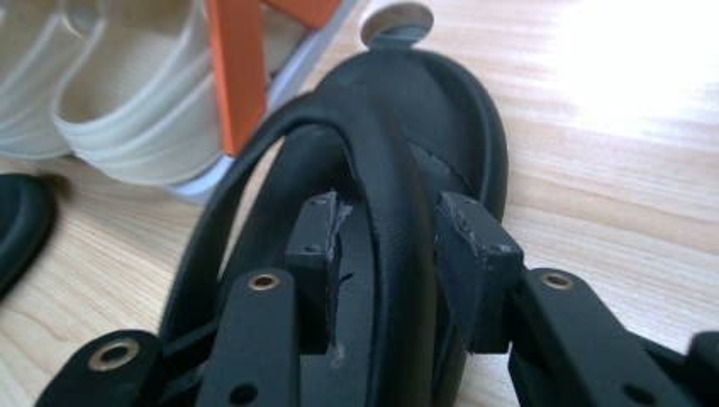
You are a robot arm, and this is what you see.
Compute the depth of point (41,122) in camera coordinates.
Approximately 23.2 centimetres
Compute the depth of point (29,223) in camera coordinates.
Approximately 22.6 centimetres
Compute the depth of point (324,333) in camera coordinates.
Approximately 7.5 centimetres
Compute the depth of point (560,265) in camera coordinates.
Approximately 14.9 centimetres
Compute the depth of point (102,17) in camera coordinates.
Approximately 21.1 centimetres
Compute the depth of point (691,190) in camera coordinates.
Approximately 15.0 centimetres
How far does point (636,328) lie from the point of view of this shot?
Approximately 13.3 centimetres
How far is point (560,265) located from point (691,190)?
Approximately 6.2 centimetres
